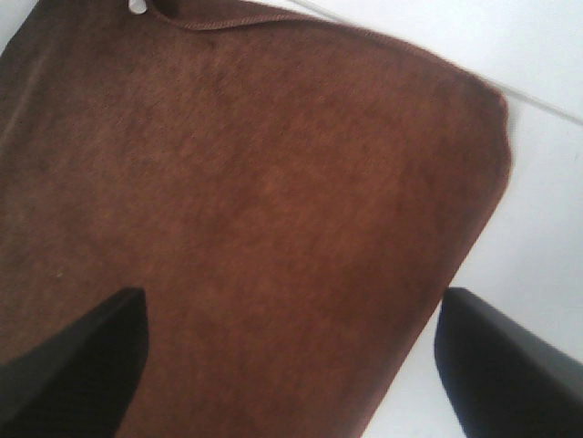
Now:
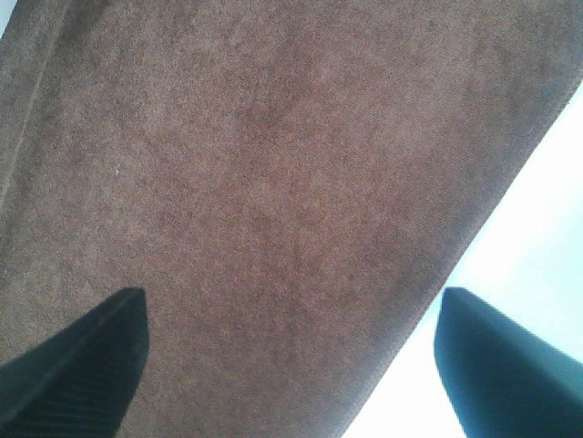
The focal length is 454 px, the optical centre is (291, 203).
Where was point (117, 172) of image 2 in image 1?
[59, 275]
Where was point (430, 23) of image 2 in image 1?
[363, 147]
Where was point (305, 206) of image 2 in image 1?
[251, 312]
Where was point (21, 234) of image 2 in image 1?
out of view
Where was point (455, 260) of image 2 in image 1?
[394, 367]
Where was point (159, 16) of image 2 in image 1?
[112, 128]
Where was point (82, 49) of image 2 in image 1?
[32, 153]
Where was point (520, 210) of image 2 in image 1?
hidden
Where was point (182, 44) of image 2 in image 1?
[133, 153]
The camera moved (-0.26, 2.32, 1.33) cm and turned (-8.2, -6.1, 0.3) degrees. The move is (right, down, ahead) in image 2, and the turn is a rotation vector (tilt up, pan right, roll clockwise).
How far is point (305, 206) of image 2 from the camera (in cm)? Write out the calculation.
In image 1: (251, 312)
Lens distortion: small
With the camera's turn undone = (251, 312) rotated by (8.2, 6.1, -0.3) degrees = (300, 245)
Shift in y = 245 − 206 = 39 px
Pixels from centre = 245 − 203 = 42 px
Depth = (focal length × move down − pixels from centre × move ahead) ÷ shift = (454 × 2.32 − 42 × 1.33) ÷ 39 = (1053.28 − 55.86) ÷ 39 = 997.42 ÷ 39 = 25.6 cm
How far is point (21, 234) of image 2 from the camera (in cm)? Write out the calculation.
In image 1: out of view, so can't triangulate
Depth by eye ≈ 31.2 cm
